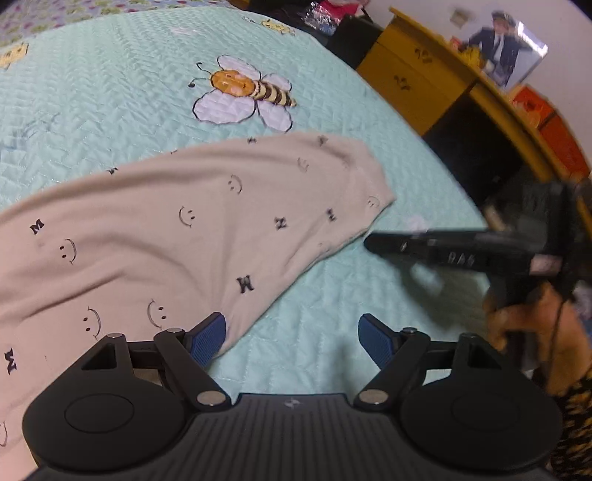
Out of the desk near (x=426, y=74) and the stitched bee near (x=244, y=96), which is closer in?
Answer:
stitched bee
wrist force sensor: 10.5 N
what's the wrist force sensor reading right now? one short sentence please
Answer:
the wrist force sensor reads 10.5 N.
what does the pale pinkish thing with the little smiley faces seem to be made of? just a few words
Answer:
soft, thin fabric
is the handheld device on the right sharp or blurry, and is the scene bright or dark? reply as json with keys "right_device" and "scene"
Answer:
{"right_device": "blurry", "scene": "bright"}
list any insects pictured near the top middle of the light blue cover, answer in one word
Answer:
bee
